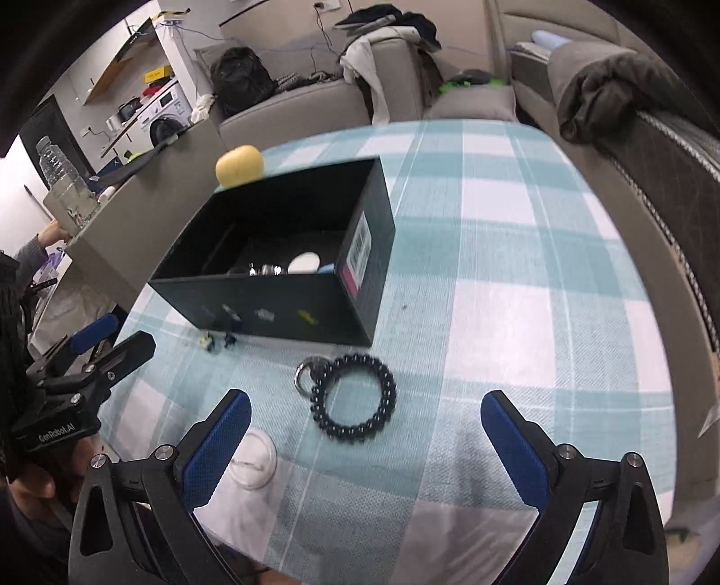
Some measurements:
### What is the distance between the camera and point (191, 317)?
20cm.

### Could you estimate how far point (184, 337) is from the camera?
23cm.

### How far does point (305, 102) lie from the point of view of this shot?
104cm.

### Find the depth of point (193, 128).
37cm.

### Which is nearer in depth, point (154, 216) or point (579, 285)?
Point (579, 285).

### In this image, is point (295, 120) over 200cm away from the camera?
No.

